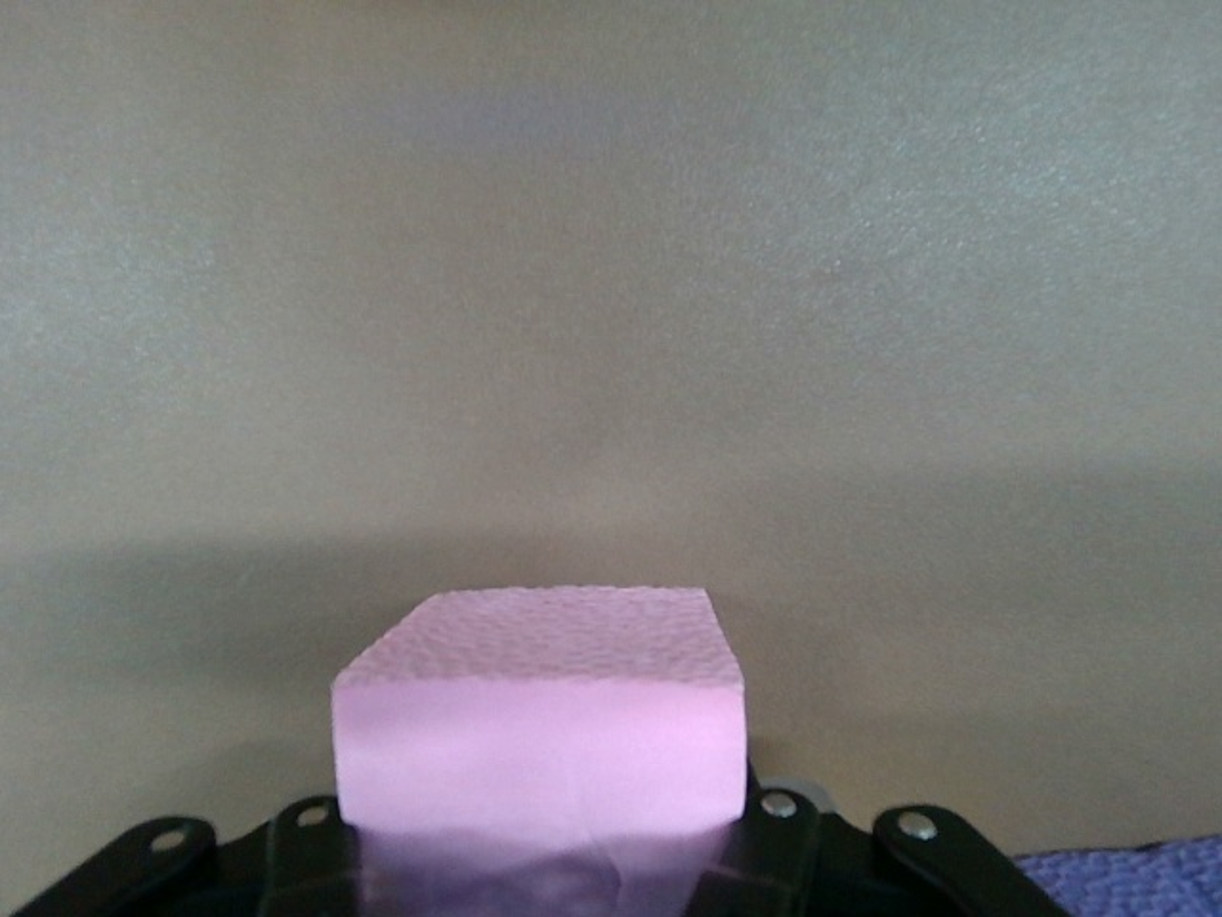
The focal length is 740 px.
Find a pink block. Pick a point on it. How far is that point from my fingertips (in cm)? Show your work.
Where the fingertips would meet: pixel (567, 730), depth ~ 16.4 cm
Pink block: pixel (520, 726), depth ~ 10.2 cm
Forward = object depth - fingertip depth = 10.2 - 16.4 = -6.2 cm
Right of the fingertips ~ -0.2 cm
Down from the fingertips ~ -2.3 cm
Straight-line distance = sqrt(forward**2 + right**2 + down**2) = sqrt((-6.2)**2 + (-0.2)**2 + (-2.3)**2) = 6.6 cm
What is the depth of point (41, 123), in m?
0.159
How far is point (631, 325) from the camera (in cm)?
15.8
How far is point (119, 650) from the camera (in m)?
0.171
